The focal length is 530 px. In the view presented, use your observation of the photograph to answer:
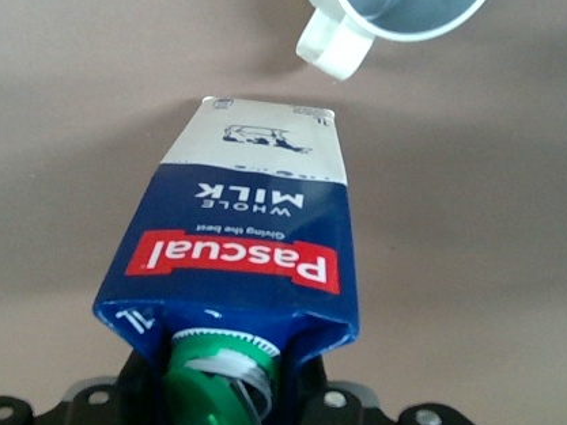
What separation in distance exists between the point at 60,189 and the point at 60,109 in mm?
53

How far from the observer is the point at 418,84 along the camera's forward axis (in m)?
0.34

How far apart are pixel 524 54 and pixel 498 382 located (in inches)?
10.28

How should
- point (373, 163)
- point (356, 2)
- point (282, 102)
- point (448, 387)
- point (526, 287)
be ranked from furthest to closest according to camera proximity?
point (448, 387) → point (526, 287) → point (373, 163) → point (282, 102) → point (356, 2)

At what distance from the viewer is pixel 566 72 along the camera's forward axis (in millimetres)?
350

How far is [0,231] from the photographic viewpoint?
339 mm

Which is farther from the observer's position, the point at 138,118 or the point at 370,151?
the point at 370,151

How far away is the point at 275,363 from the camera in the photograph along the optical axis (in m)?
0.13

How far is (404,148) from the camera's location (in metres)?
0.35

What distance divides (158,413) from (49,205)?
0.24 metres

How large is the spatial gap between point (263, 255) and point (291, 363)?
2.8 cm

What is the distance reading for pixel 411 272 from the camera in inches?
15.44

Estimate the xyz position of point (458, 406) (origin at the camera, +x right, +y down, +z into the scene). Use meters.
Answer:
(0.143, 0.158, 0.447)

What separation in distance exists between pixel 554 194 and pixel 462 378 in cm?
16.2

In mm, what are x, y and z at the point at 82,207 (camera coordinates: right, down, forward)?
(-132, -4, 341)

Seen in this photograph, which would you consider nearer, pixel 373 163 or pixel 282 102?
pixel 282 102

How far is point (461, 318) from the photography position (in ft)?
1.36

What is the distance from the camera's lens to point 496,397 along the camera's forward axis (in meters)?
0.45

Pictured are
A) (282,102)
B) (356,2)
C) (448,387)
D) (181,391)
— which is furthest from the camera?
(448,387)

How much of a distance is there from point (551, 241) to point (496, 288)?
53 millimetres

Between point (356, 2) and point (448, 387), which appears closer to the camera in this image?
point (356, 2)

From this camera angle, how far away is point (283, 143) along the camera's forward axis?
8.29 inches

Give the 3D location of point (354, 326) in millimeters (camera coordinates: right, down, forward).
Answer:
(16, 26, 126)
